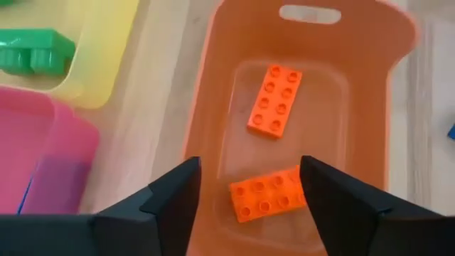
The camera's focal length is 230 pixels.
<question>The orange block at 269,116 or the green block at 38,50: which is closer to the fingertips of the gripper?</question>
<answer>the orange block</answer>
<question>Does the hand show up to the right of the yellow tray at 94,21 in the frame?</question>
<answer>yes</answer>
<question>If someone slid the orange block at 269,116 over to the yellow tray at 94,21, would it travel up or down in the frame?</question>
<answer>up</answer>
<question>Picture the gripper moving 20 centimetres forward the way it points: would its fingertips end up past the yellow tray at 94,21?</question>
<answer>yes</answer>
